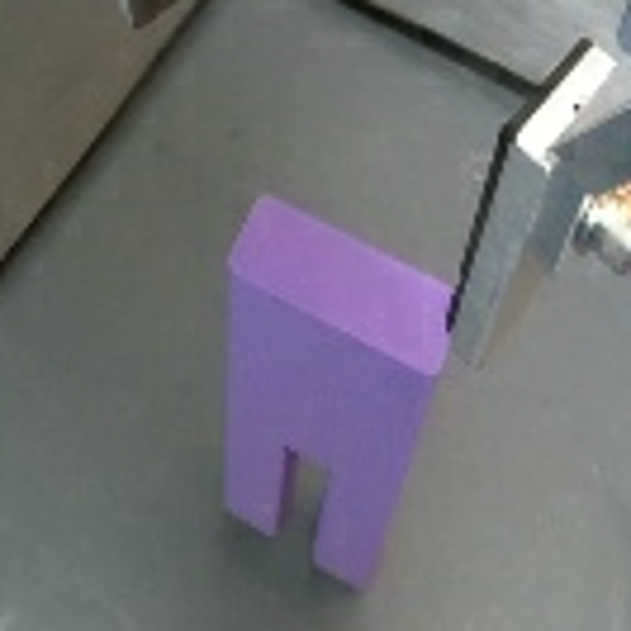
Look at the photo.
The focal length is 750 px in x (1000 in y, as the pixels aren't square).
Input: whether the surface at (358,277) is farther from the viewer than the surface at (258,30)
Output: No
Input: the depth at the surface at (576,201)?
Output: 11.3 centimeters
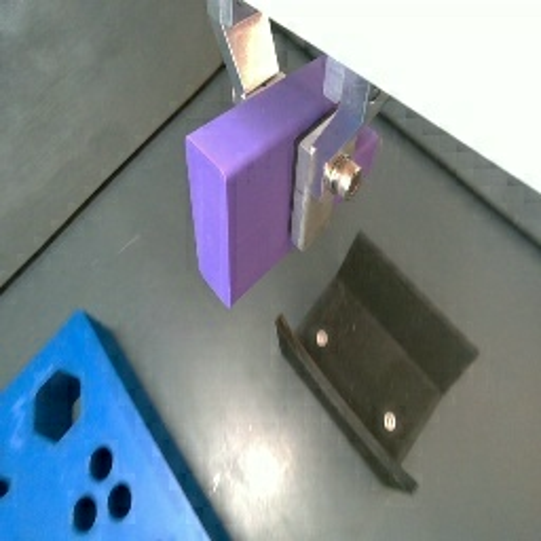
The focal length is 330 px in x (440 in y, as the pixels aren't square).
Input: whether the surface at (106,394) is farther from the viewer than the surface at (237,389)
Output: No
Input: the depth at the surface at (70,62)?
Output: 34.6 centimeters
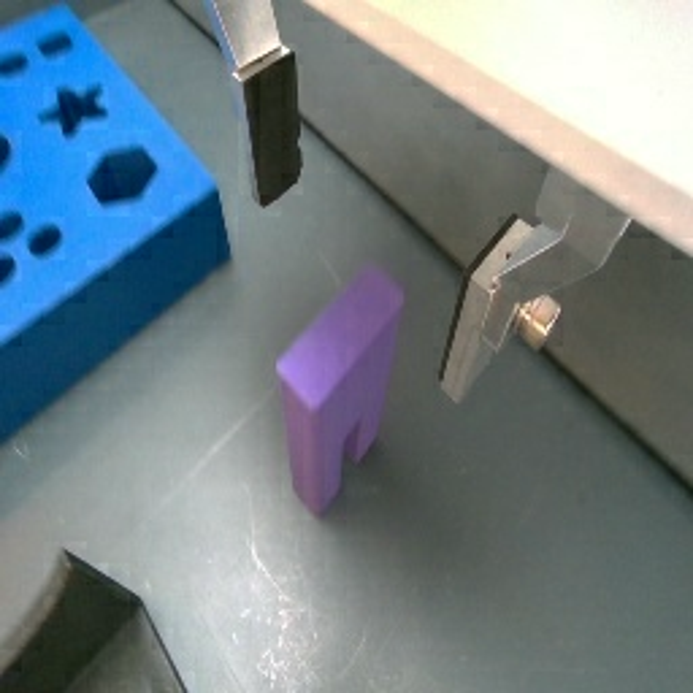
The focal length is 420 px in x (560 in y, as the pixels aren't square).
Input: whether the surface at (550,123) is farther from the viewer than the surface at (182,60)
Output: No
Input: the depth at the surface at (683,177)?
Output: 6.0 centimeters
